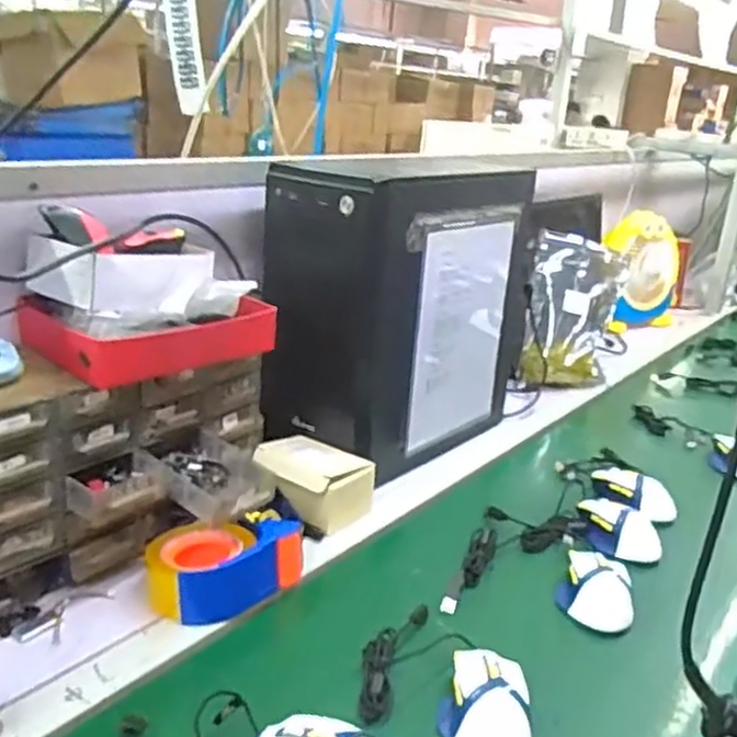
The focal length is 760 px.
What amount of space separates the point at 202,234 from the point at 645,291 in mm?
1333

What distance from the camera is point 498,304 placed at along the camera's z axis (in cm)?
113.1

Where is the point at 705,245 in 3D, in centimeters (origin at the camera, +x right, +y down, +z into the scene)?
(112.2, -41.0, 252.6)

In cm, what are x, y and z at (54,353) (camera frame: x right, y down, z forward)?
(-30.5, -1.4, 73.7)

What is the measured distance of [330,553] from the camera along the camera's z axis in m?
0.889

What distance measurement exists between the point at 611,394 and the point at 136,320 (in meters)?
1.009

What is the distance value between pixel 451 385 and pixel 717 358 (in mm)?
946

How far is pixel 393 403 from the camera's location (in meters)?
1.011

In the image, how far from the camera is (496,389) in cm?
120.0

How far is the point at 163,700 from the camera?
0.655 meters

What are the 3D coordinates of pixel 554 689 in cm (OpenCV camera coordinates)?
(16.9, 29.2, 69.1)

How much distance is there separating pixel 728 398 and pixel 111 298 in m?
1.217

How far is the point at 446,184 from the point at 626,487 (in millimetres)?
468

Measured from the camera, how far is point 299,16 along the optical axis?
1.405 m

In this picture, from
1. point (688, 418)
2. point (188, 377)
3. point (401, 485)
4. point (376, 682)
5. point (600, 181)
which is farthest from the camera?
point (600, 181)

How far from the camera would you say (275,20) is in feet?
4.575

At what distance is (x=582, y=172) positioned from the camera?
6.494 feet

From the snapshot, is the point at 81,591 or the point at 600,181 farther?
the point at 600,181

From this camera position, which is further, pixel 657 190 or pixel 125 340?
pixel 657 190

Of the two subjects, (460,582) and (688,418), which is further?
(688,418)

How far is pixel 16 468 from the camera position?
0.671 meters

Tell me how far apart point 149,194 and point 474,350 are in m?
0.503

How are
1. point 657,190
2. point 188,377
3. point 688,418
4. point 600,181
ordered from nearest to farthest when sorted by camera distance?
point 188,377 → point 688,418 → point 600,181 → point 657,190
